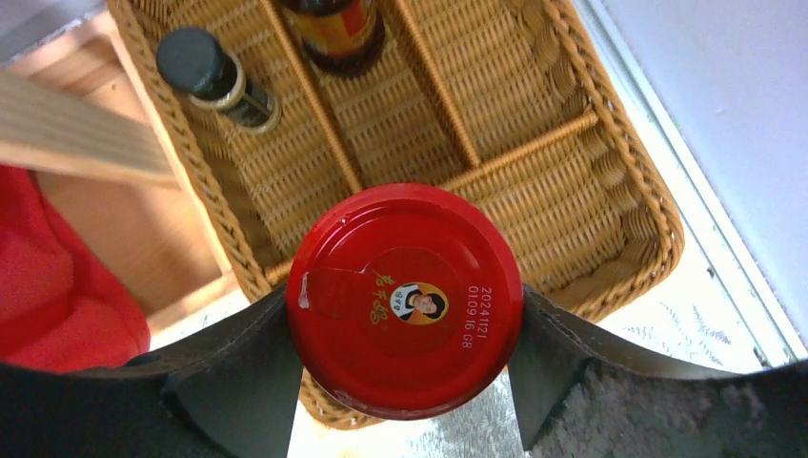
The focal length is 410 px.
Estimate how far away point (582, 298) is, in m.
0.297
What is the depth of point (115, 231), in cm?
35.6
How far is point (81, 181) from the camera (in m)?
0.357
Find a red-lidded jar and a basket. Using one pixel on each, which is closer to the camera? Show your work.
Red-lidded jar: pixel (405, 277), depth ≈ 11.0 cm
Basket: pixel (630, 201), depth ≈ 30.8 cm
Compare the depths: 11.0 < 30.8
Answer: red-lidded jar
